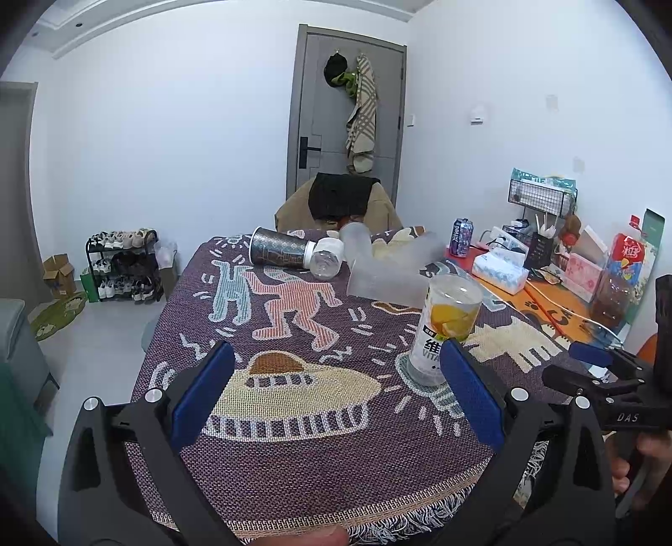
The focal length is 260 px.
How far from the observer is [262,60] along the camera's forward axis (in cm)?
133.9

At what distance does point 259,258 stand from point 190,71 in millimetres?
1778

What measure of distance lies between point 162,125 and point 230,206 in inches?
33.56

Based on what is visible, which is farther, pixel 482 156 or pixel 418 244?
pixel 482 156

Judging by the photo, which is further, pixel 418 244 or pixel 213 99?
pixel 213 99

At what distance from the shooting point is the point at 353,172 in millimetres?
1830

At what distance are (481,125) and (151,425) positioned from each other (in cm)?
154.7

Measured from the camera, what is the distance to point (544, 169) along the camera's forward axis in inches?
30.02

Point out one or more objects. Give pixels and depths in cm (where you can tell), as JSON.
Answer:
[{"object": "clear jar", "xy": [325, 262]}, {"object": "woven tablecloth", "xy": [293, 441], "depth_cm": 21.2}, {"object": "clear cup", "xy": [451, 311]}, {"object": "draped chair", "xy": [340, 202], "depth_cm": 117.0}]

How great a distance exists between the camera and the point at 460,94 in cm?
114.5

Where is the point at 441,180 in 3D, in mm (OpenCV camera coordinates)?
(672, -567, 1486)

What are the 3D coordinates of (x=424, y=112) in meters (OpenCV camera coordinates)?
(0.631, -1.120, 1.520)

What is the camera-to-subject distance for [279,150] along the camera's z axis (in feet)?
5.514

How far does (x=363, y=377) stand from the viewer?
0.300 metres

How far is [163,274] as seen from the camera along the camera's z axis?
5.312ft

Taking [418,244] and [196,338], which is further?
[418,244]

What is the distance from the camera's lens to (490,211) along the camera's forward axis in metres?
1.128

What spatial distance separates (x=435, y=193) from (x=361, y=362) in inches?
59.81
